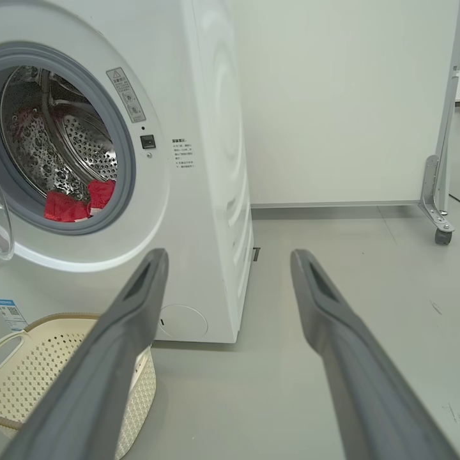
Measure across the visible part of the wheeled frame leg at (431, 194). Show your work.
Actual size: about 24.8 cm
Edge pixels: (425, 165), (441, 244)
Apparent size = sqrt((441 - 425)^2 + (244 - 165)^2) = 81 px
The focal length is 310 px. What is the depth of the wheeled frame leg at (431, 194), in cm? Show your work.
Distance = focal length * actual size / apparent size = 310 * 24.8 / 81 = 94.9 cm
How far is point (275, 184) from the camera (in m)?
1.087
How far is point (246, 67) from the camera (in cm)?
92.2
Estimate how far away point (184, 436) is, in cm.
52.7
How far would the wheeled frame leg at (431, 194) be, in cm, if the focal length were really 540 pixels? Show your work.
Distance = focal length * actual size / apparent size = 540 * 24.8 / 81 = 165.3 cm
